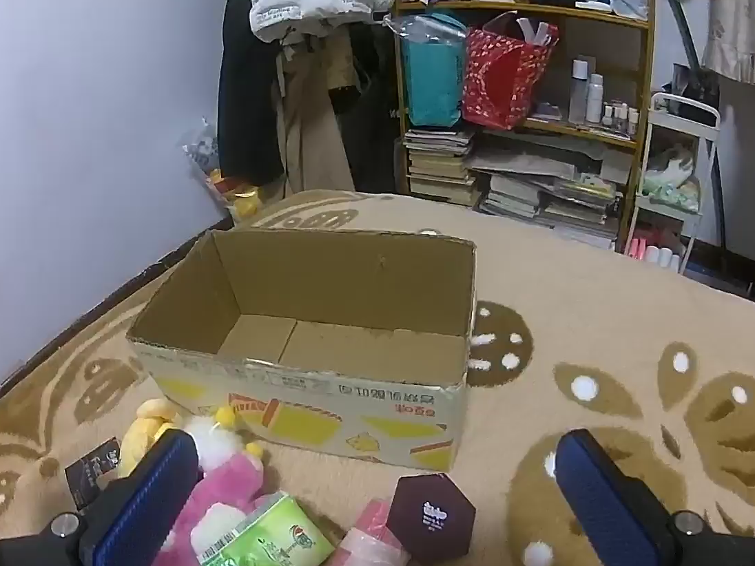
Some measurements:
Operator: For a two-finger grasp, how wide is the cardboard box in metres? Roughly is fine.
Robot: 0.18
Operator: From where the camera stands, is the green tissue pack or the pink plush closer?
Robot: green tissue pack
